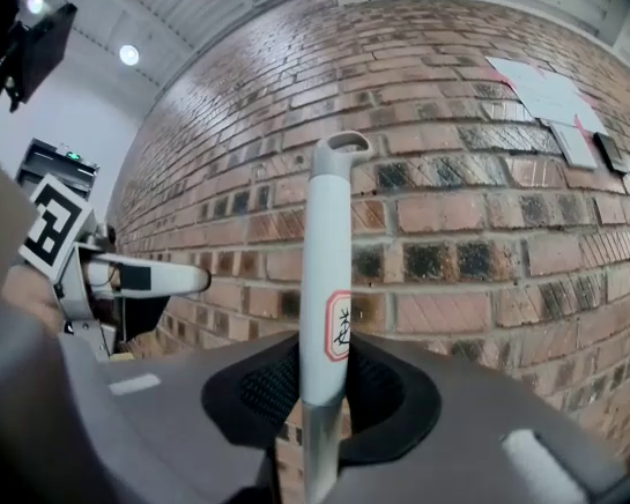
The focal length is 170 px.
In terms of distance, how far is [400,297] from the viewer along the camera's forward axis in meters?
0.191

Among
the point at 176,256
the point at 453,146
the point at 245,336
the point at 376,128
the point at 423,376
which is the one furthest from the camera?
the point at 176,256

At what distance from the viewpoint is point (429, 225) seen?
0.187 meters

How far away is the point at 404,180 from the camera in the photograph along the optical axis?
0.207 meters

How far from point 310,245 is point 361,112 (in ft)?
0.968

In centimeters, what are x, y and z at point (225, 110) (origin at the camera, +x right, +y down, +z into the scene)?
(-30.5, -47.0, 45.6)

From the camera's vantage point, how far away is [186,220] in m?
0.416

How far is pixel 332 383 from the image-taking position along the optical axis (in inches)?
3.29

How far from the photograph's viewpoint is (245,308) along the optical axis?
11.13 inches

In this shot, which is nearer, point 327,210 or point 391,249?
point 327,210

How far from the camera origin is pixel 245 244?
0.303 metres

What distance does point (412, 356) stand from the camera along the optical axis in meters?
0.066

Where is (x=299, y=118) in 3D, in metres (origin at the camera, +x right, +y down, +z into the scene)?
(-0.033, -0.270, 0.303)

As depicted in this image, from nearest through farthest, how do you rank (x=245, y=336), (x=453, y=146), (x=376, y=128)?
(x=453, y=146) < (x=376, y=128) < (x=245, y=336)

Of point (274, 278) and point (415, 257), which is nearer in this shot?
point (415, 257)

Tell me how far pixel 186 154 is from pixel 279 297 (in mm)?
650

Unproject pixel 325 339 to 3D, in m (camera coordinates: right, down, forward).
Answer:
(0.005, 0.045, 0.086)

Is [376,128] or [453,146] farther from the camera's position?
[376,128]

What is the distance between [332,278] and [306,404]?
7.6 centimetres

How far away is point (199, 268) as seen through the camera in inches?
5.44

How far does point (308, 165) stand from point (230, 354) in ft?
0.917

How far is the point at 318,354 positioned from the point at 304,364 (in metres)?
0.012

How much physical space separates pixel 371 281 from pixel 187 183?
1.897ft
